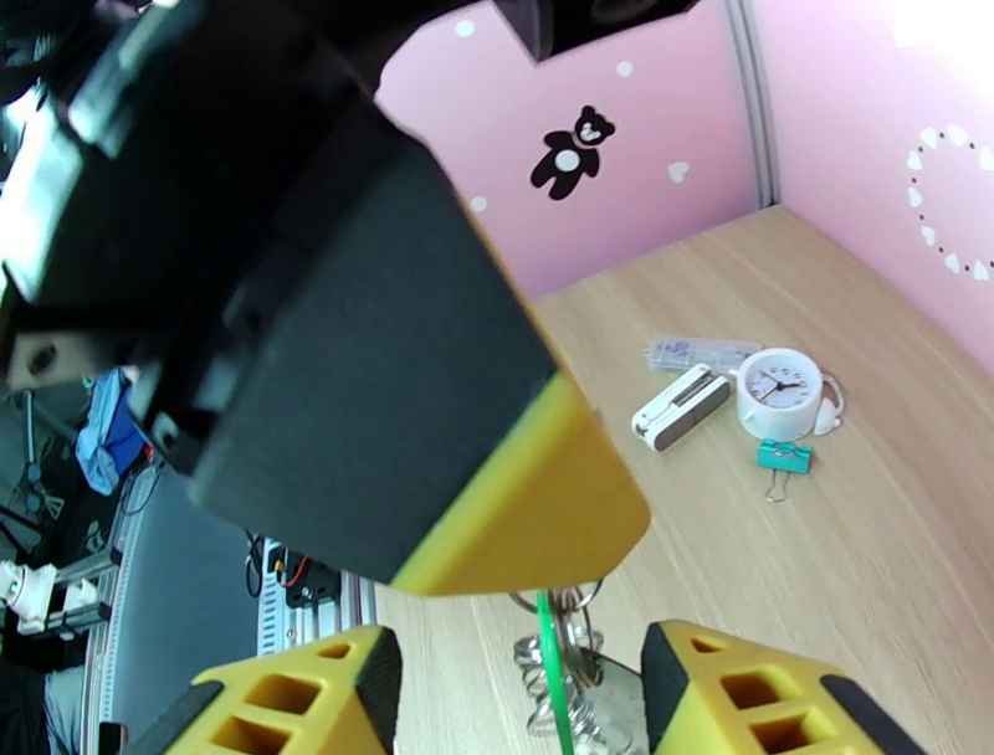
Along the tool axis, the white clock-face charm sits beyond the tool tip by 340mm.
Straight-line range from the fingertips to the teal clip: 408mm.
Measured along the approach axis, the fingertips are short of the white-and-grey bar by 366mm.
